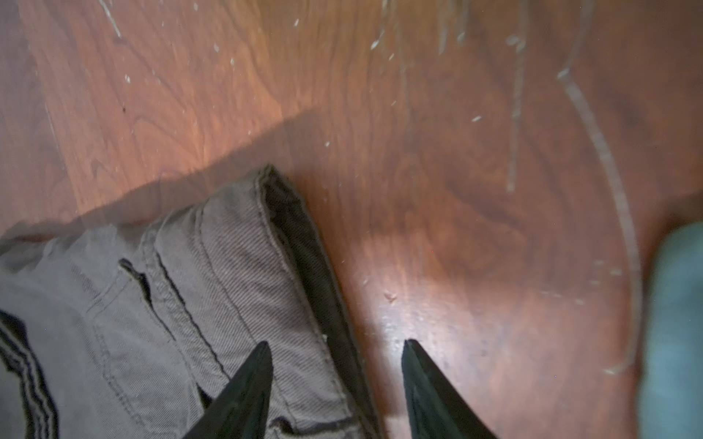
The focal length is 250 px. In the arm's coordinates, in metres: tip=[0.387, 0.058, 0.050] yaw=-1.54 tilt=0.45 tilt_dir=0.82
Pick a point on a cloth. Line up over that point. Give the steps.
Cloth: at (137, 313)
Where the gripper would land: (367, 309)
Gap right in the image: about -0.162 m
Gap up in the image: about -0.024 m
Image right, in the arm's axes = (cos(yaw), sin(yaw)) = (cos(-1.54), sin(-1.54)) = (0.031, -1.000)
Image up, in the arm's axes = (-sin(yaw), cos(yaw)) = (1.000, 0.031)
Move = gap right * image right + gap up * image up = -0.162 * (0.031, -1.000) + (-0.024) * (1.000, 0.031) = (-0.029, 0.161) m
Goal = tip + move = (0.387, 0.058) + (-0.029, 0.161) = (0.358, 0.219) m
Length of the move = sqrt((-0.029)^2 + 0.161^2) = 0.164 m
Already lined up (within 0.02 m)? 0.164 >= 0.02, so no
